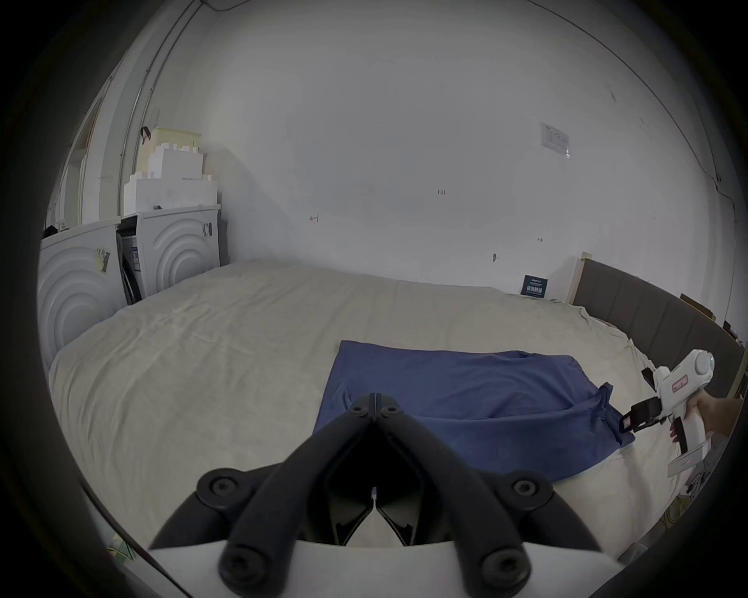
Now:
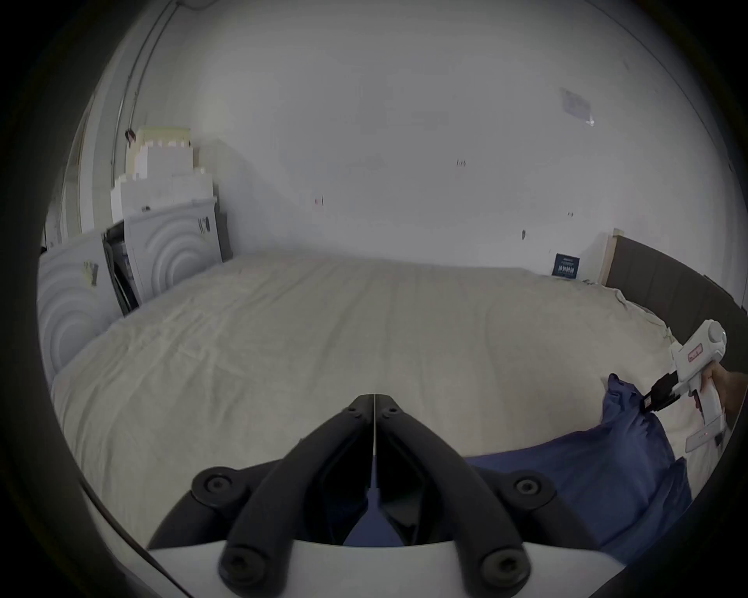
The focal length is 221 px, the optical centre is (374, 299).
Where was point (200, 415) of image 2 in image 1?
[216, 382]
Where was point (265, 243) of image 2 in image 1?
[261, 252]
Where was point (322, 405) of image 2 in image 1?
[317, 375]
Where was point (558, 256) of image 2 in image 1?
[526, 277]
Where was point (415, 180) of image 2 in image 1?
[400, 206]
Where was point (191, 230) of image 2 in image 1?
[196, 233]
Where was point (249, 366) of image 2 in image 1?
[258, 348]
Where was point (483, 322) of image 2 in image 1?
[447, 327]
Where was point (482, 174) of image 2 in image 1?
[460, 203]
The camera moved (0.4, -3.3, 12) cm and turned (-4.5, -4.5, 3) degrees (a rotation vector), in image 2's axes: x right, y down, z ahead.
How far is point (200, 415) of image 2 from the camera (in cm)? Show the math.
In image 1: (216, 382)
Lens distortion: too large to triangulate
Depth by eye ≈ 22.6 cm
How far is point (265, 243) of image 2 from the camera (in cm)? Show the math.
In image 1: (261, 252)
Lens distortion: too large to triangulate
Depth by eye ≈ 110.6 cm
